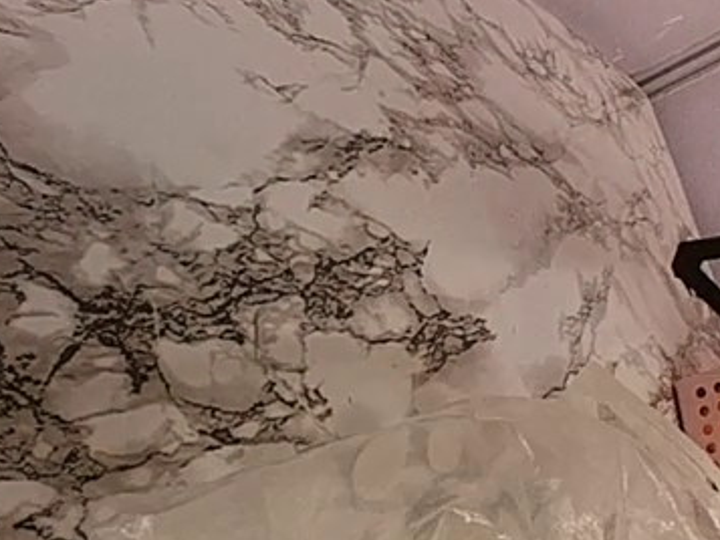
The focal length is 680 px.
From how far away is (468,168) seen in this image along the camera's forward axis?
36.9cm

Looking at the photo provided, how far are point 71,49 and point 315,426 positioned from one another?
0.498ft

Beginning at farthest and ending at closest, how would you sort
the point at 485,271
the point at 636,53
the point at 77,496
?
the point at 636,53 → the point at 485,271 → the point at 77,496

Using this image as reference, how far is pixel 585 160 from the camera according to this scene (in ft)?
1.71

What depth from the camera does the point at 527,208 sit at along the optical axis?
40.5 centimetres

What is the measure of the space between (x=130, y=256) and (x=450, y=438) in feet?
0.50

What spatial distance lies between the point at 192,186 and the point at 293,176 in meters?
0.05

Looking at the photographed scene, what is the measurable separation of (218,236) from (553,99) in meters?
0.38

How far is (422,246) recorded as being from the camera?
1.010 ft

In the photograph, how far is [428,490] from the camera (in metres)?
0.26

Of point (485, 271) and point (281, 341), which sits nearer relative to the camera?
point (281, 341)

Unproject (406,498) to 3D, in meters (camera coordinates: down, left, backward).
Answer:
(0.085, -0.018, -0.245)

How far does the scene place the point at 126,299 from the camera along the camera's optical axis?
190 millimetres

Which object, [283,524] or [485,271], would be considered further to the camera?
[485,271]

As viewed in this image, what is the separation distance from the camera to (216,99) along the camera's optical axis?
246 mm

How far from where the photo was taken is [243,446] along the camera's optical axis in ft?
0.66

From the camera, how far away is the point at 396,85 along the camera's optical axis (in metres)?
0.34

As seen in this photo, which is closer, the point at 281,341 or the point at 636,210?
the point at 281,341

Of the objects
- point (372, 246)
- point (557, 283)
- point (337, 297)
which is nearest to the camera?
point (337, 297)

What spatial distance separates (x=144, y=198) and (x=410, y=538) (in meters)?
0.15

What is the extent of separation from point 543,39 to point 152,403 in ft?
1.64

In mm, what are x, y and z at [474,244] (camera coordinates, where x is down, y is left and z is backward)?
(-13, -58, -343)

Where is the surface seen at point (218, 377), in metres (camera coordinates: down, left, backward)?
(0.033, 0.043, -0.204)
